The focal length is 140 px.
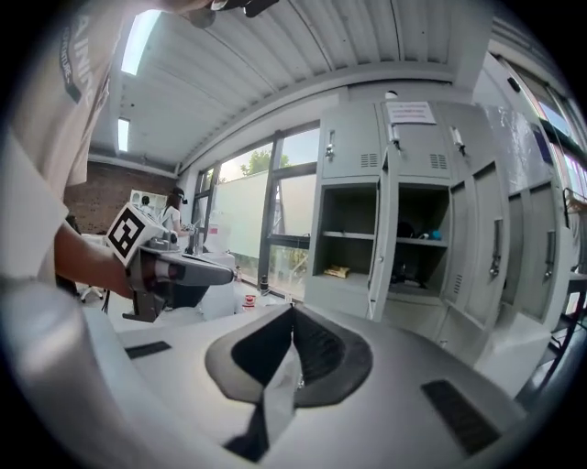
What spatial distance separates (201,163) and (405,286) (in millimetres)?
4097

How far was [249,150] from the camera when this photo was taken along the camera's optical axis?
213.2 centimetres

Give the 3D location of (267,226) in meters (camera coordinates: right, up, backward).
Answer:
(-0.346, 0.103, -1.697)

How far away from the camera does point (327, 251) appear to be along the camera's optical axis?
0.705 m

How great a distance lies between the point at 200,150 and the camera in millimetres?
2384

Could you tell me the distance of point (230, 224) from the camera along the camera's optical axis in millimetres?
1483

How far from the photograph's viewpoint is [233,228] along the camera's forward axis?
2174mm

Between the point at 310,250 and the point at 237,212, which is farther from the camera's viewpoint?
the point at 237,212

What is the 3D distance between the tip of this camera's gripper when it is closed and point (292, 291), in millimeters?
1585

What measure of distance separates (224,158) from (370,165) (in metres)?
3.079

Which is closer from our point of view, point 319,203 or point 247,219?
point 319,203

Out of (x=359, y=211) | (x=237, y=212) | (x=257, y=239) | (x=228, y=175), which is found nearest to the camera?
(x=359, y=211)

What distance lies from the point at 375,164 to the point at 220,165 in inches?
124.88

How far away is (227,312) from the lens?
136.1 cm

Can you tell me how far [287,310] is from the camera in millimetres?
98

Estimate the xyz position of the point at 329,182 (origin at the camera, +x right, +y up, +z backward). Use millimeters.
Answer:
(155, 235, -588)

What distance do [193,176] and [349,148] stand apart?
4.040 metres

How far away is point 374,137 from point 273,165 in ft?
4.835

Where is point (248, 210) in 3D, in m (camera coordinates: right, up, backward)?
(-0.707, 0.373, -2.003)

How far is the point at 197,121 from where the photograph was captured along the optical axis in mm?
1718

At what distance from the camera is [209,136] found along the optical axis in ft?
7.182

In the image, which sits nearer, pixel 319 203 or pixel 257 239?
pixel 319 203

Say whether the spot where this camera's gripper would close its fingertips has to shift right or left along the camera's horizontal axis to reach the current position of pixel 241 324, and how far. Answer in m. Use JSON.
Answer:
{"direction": "left", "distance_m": 0.024}

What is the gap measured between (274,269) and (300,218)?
0.720m

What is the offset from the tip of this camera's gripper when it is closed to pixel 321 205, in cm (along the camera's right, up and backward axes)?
(12.6, 18.6, -50.7)

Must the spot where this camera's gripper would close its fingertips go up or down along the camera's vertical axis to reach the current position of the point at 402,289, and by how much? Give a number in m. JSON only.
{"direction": "down", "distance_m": 0.166}

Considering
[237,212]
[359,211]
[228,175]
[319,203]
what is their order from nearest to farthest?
[319,203] → [359,211] → [237,212] → [228,175]
